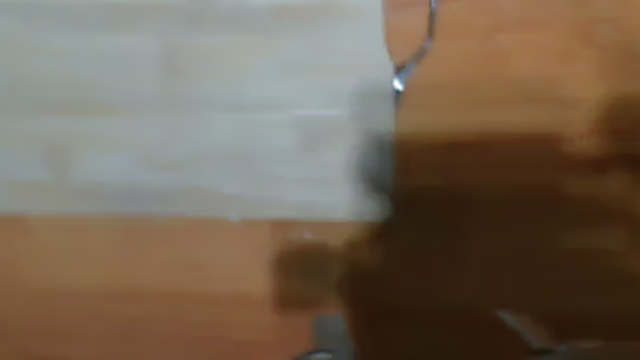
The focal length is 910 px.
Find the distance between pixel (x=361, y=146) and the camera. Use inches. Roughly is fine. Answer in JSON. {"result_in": 19}
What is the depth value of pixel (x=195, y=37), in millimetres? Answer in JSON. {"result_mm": 460}
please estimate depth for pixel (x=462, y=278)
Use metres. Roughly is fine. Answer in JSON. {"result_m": 0.50}
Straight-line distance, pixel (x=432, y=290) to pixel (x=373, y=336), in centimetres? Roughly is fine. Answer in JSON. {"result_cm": 4}
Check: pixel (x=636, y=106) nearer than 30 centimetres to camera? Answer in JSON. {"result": false}
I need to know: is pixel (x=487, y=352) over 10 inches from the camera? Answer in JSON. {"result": true}
